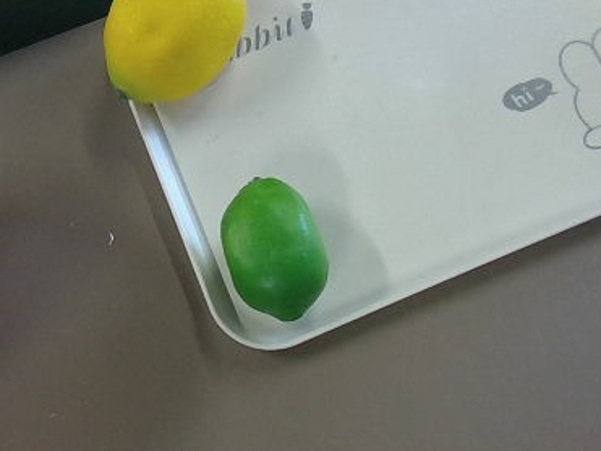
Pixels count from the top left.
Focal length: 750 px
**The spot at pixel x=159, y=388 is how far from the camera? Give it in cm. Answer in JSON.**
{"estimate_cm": 38.3}

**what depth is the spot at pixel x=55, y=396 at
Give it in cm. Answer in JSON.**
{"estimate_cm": 38.4}

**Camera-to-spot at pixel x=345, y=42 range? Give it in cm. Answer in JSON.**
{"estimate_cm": 44.1}

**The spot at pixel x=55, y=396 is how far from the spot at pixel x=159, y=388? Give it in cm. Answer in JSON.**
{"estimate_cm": 5.5}

